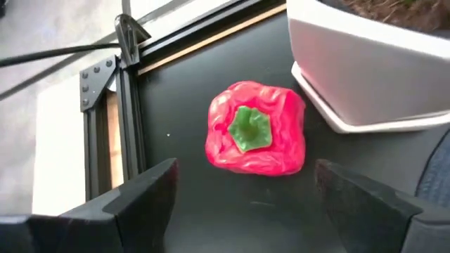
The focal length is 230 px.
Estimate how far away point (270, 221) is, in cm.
19.5
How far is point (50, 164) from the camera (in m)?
0.281
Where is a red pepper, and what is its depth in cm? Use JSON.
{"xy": [256, 137], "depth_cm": 14.4}
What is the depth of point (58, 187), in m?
0.264
